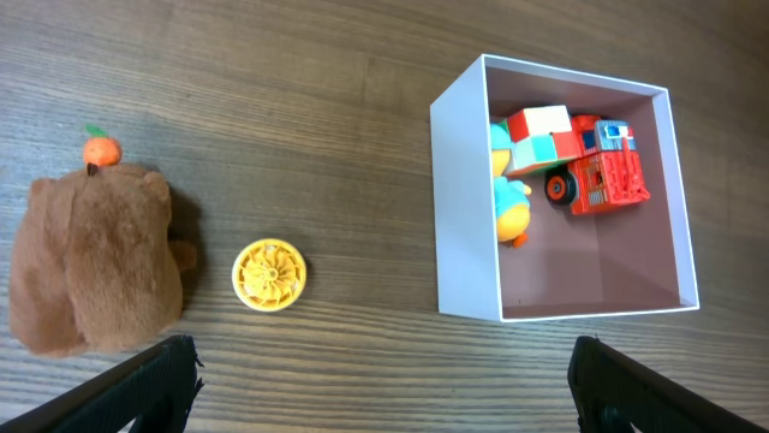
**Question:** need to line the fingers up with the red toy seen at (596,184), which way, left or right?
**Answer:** right

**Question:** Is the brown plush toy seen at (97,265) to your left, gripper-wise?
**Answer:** yes

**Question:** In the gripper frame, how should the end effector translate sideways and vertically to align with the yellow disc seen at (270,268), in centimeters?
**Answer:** left 8.0 centimeters, down 8.1 centimeters

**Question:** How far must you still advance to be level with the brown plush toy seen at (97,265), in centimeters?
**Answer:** 9.3 centimeters

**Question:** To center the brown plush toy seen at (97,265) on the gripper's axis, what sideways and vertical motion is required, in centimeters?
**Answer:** left 14.5 centimeters, down 3.5 centimeters

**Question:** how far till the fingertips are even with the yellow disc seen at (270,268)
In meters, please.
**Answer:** 0.159 meters

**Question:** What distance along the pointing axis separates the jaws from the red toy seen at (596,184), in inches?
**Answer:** 9.8 inches

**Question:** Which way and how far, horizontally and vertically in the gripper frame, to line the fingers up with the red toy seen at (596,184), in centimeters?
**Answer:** right 18.6 centimeters, down 5.2 centimeters

